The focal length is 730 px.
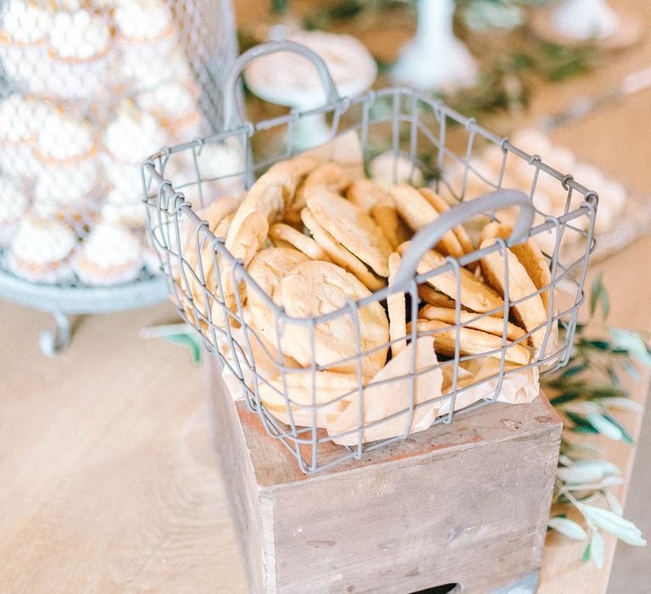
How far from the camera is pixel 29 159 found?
0.68m

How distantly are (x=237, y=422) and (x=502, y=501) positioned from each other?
18cm

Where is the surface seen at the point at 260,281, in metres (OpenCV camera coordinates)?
(-0.04, -0.01, 0.43)

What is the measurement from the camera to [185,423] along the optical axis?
2.29ft

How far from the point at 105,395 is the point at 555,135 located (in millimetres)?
741

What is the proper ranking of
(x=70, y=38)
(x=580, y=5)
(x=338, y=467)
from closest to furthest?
(x=338, y=467) < (x=70, y=38) < (x=580, y=5)

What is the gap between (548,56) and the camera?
4.23ft

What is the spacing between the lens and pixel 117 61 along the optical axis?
684mm

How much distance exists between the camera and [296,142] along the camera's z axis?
38.8 inches

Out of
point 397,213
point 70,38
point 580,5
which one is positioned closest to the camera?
point 397,213

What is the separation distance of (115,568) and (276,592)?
171mm

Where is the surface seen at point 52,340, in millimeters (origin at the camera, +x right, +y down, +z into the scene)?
(-286, 46, 760)

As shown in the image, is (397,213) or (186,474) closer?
(397,213)

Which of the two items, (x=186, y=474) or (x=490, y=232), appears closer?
(x=490, y=232)

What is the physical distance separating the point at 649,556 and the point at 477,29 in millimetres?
1037

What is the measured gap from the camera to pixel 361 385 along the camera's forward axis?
0.38 meters

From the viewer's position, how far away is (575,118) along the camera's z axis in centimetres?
112

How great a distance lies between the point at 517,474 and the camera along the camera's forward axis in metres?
0.47

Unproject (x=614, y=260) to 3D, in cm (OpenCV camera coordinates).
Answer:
(34, -4, 86)

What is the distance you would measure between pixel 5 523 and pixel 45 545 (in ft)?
0.14

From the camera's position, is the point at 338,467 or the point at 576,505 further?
the point at 576,505

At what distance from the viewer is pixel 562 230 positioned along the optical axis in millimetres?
427

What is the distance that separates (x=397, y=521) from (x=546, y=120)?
2.69 ft
